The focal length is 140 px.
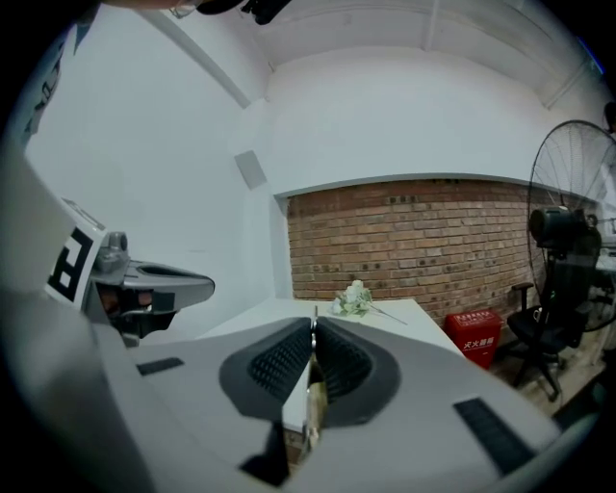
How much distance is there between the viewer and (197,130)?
503 mm

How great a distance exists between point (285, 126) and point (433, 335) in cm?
141.0

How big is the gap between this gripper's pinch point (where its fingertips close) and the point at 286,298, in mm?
912

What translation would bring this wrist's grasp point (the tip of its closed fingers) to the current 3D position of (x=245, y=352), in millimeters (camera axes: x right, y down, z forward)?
(-23, -4, -51)

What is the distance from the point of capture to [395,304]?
591 mm

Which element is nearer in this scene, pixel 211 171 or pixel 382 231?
pixel 211 171

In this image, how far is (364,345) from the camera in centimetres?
6.3

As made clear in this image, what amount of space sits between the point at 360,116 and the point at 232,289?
4.328 feet

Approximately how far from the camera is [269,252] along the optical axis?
85.0cm

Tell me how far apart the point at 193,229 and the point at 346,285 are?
2.946 ft

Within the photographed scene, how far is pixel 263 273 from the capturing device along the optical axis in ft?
2.823

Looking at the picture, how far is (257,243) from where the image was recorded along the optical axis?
34.44 inches

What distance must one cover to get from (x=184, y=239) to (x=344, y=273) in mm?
882

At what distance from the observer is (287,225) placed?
104.4cm

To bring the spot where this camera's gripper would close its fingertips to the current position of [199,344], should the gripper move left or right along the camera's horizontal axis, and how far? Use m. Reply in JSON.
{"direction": "left", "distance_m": 0.049}

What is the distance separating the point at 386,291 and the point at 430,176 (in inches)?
30.24

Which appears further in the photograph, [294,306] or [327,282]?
[327,282]

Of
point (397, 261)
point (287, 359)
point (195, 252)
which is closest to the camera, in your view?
point (287, 359)

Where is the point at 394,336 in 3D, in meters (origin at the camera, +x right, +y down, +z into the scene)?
(0.046, 0.051, 0.067)

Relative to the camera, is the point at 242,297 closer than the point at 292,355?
No

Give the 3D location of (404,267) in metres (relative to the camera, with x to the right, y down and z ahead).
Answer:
(0.586, 0.131, 0.817)

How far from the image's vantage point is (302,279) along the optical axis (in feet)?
3.303

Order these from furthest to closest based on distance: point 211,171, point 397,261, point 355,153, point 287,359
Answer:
point 397,261 > point 355,153 > point 211,171 > point 287,359

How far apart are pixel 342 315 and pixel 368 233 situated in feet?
1.783

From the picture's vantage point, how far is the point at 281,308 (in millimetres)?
681

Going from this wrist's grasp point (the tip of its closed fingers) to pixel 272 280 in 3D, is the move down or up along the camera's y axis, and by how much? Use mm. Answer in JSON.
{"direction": "down", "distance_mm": 153}

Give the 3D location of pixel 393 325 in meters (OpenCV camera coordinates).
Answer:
(0.285, 0.277, 0.430)
